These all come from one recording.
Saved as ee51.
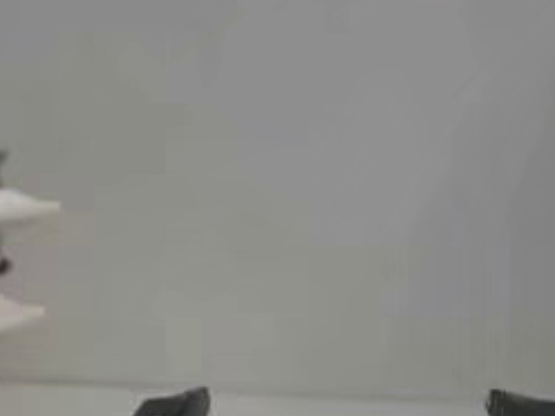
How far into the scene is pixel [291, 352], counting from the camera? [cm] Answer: 71.7 cm
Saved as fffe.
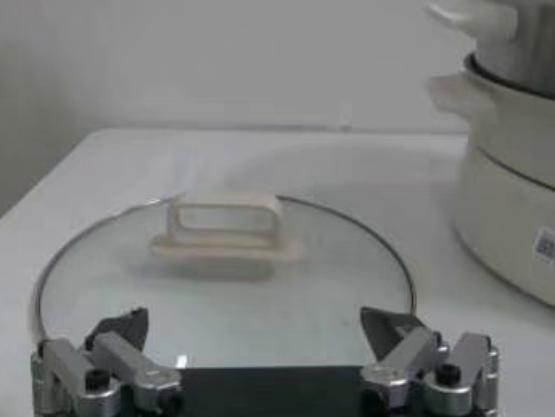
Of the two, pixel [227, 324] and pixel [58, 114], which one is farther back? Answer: pixel [58, 114]
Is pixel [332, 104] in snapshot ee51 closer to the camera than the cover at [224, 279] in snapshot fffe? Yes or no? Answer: no
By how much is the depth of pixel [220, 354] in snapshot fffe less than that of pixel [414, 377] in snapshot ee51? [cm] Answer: 36.6 cm
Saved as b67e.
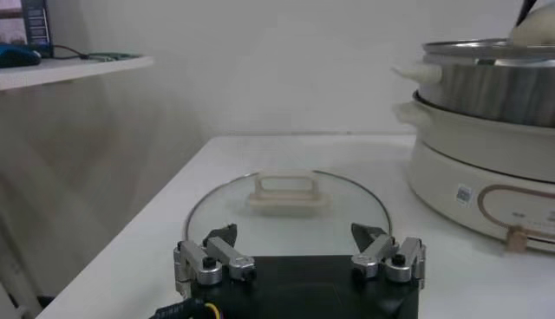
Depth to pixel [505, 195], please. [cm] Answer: 31.4 cm
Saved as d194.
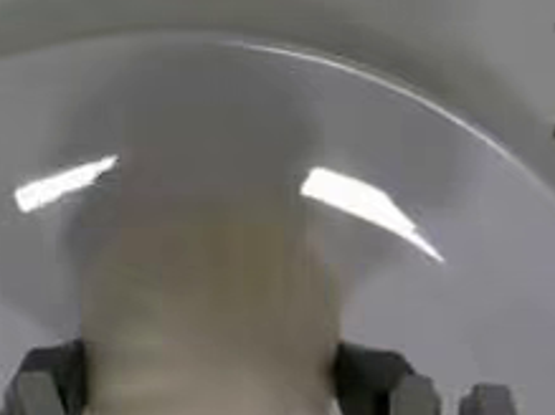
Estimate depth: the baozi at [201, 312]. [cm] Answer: 20.1 cm
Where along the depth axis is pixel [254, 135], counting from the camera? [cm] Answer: 23.8 cm
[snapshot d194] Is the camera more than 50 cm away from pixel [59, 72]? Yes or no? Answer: no
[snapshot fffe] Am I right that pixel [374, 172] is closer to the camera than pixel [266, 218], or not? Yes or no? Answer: no
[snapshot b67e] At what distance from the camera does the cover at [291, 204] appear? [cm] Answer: 39.6 cm
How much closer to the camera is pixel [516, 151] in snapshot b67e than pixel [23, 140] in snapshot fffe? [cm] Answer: 46.8 cm
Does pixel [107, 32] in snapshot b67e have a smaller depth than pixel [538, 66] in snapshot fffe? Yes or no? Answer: no
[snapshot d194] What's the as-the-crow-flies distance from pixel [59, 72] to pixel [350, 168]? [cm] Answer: 8.8 cm
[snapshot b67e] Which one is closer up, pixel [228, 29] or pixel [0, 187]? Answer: pixel [228, 29]
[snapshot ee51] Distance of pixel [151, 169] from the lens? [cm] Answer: 72.1 cm
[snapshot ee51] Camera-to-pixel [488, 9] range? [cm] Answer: 67.5 cm
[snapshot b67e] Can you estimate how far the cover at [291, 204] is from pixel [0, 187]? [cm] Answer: 105.6 cm
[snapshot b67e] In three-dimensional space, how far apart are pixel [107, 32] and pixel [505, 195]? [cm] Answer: 86.6 cm
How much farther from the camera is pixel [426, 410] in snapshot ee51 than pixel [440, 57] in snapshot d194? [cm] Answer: 38.7 cm
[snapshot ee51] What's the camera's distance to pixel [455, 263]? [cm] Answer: 69.5 cm
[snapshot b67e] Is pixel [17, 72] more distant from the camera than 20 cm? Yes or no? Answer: yes
